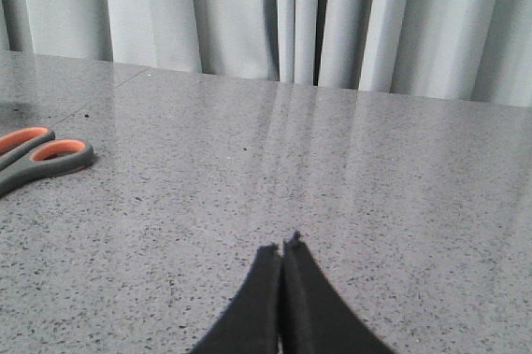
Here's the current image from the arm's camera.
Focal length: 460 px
left or right the scissors at <28, 154>	Left.
the scissors at <28, 154> camera distance	346 millimetres.
